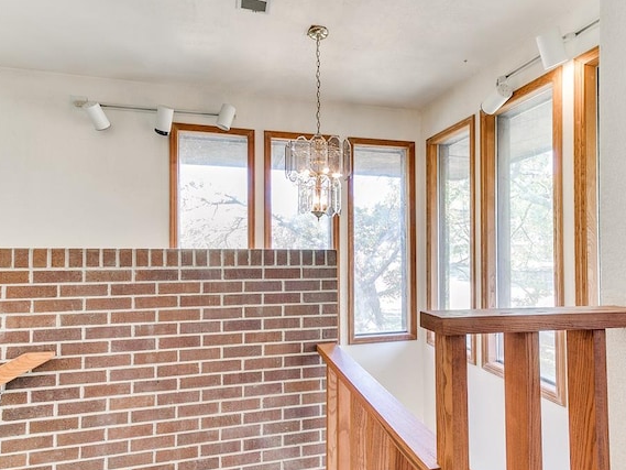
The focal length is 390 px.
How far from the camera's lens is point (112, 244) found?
122 inches

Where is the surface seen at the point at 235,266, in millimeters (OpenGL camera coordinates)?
(-389, -160, -1969)

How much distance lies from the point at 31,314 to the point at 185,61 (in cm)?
196

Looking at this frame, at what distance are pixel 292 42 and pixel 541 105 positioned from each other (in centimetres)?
167

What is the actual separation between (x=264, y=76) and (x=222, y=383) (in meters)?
2.26

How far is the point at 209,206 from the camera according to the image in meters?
3.34

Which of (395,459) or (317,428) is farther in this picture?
(317,428)

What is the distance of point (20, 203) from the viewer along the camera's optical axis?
2.93 metres

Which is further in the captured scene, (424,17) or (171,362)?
(424,17)

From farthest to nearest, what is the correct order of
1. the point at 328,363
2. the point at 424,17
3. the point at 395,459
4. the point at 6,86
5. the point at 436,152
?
the point at 436,152, the point at 6,86, the point at 424,17, the point at 328,363, the point at 395,459

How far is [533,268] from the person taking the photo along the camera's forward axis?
2.56 m

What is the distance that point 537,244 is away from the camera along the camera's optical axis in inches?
99.2

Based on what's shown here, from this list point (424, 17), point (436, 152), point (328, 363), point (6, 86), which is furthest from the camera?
point (436, 152)

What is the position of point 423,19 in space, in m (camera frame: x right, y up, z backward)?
(0.64, 1.26, -2.27)

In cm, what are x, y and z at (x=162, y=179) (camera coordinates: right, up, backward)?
(-125, 46, -321)

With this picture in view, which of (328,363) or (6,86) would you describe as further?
(6,86)

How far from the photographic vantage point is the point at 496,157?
2887mm

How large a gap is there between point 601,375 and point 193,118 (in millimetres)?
3200

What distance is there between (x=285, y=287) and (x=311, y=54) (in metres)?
1.67

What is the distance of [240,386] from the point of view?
6.47ft

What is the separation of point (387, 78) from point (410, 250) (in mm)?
1590

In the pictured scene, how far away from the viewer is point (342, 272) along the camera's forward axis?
3.60 m

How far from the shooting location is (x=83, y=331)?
70.7 inches
